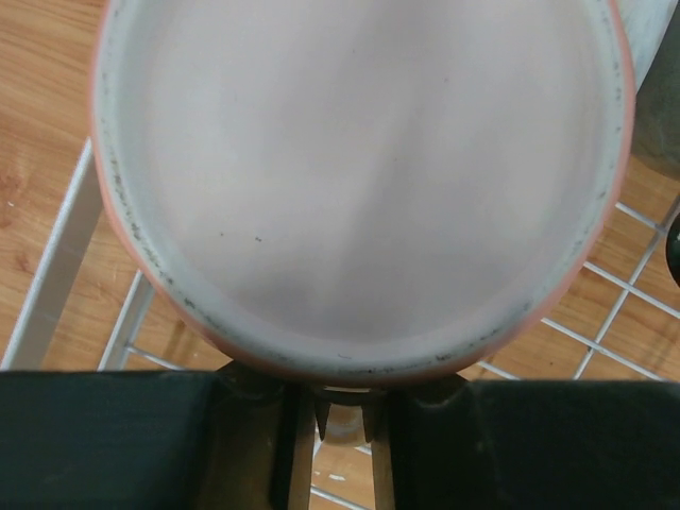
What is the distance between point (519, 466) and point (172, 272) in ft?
0.20

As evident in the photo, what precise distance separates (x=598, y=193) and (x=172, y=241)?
7.7cm

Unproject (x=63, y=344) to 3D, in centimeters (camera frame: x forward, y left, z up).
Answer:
(19.7, 13.6, -4.1)

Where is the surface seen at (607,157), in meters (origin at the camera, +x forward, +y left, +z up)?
(0.074, -0.047, 0.018)

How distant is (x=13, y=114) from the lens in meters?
0.18

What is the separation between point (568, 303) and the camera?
0.688 feet

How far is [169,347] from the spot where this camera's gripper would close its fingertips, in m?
0.10

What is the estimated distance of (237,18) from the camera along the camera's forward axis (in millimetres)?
75

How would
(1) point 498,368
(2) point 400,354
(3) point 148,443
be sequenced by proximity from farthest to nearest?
1. (1) point 498,368
2. (2) point 400,354
3. (3) point 148,443

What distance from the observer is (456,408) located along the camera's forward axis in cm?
4.2

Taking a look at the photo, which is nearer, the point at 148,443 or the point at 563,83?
the point at 148,443

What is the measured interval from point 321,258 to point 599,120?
0.186 ft

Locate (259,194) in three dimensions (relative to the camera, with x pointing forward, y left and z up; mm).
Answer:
(77, 16, 12)

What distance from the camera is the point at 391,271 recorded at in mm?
75

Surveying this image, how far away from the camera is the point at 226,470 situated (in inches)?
1.90

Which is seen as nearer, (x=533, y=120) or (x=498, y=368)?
(x=533, y=120)

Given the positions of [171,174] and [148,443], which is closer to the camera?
[148,443]

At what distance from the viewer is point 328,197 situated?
77 millimetres

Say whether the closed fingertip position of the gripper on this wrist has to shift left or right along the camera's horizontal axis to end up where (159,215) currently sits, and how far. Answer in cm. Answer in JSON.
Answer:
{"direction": "left", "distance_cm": 3.3}

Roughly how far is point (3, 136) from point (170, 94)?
15.9cm

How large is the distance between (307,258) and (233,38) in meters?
0.04

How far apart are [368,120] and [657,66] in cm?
8.9

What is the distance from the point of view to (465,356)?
0.07 m

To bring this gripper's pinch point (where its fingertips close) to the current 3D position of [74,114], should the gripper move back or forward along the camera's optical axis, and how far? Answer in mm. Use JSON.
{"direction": "forward", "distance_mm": 31}

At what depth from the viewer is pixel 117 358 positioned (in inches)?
7.81

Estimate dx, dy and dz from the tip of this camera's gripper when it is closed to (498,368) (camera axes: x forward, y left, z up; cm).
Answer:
(6.4, -7.9, -3.8)

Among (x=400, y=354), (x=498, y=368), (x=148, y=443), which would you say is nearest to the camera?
(x=148, y=443)
